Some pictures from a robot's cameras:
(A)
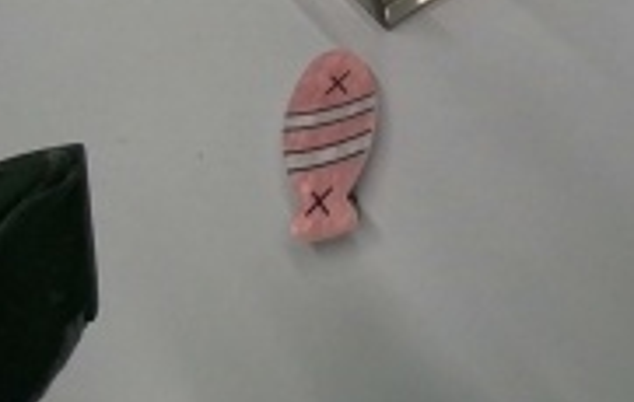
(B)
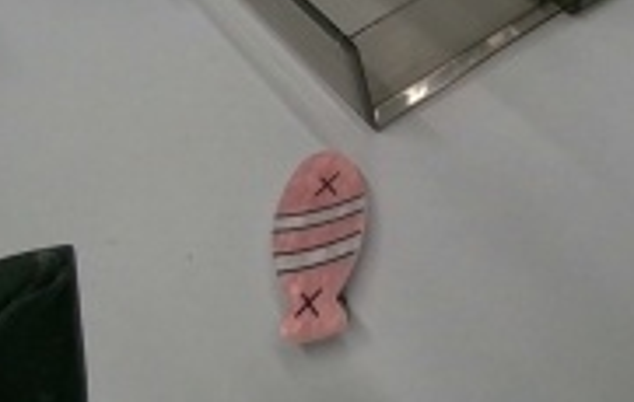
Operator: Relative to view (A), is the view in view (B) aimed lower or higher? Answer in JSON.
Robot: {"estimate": "higher"}
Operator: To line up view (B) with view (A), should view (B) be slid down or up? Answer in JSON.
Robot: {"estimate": "up"}
